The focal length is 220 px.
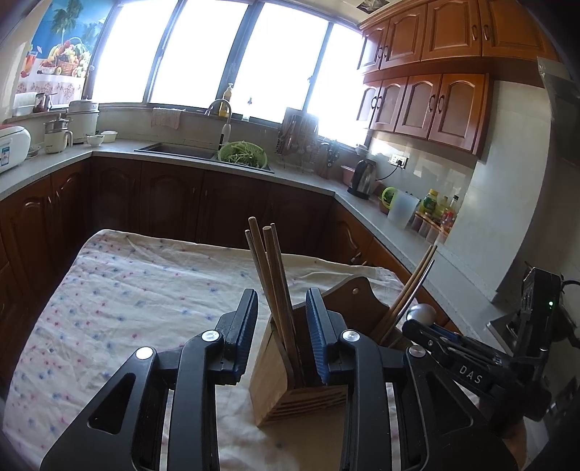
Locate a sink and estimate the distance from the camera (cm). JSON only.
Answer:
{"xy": [178, 147], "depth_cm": 135.6}

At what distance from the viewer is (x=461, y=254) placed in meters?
0.698

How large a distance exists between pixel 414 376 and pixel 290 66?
2028mm

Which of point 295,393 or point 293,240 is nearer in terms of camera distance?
point 295,393

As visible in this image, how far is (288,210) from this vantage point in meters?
1.244

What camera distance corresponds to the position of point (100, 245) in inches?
14.38

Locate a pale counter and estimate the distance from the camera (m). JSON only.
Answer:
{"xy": [366, 214], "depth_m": 0.978}

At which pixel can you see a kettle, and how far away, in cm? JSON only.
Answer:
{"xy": [362, 179], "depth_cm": 126.8}

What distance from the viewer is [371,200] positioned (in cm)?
131.8

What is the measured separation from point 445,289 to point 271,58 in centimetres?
193.0

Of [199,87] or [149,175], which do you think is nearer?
[149,175]

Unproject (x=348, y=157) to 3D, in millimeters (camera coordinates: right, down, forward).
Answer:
(553, -643, 1642)

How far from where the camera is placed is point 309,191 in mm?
1205

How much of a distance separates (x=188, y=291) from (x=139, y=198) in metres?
0.986

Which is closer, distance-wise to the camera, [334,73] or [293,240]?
[293,240]

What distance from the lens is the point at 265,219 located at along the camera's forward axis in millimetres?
1251

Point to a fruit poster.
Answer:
(54, 54)

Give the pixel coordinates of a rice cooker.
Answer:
[13, 146]

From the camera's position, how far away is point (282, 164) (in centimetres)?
151.9

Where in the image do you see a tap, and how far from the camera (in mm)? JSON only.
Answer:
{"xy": [226, 132], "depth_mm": 1359}

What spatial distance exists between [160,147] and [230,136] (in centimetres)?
51.0

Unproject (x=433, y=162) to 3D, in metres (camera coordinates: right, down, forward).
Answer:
(0.980, -0.479, 1.111)

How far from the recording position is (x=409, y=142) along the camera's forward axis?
1.247 meters
